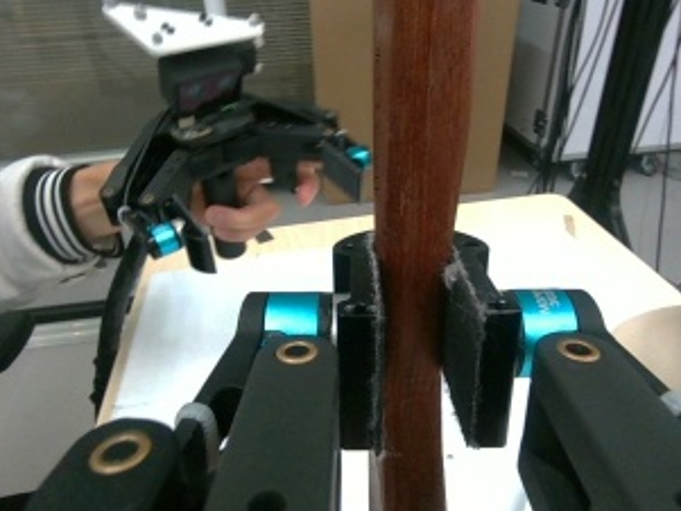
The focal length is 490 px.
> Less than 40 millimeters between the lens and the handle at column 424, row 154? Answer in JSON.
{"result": false}
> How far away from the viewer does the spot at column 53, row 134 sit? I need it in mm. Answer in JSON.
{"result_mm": 2488}
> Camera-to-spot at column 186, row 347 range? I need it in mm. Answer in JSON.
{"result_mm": 473}
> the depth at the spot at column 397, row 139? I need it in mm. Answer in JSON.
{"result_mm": 76}
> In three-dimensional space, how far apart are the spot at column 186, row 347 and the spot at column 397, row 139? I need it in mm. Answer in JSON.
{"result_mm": 439}
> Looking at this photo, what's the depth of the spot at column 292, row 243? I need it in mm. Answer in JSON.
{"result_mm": 637}
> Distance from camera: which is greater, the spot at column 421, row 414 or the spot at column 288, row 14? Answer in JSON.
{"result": "spot at column 288, row 14"}
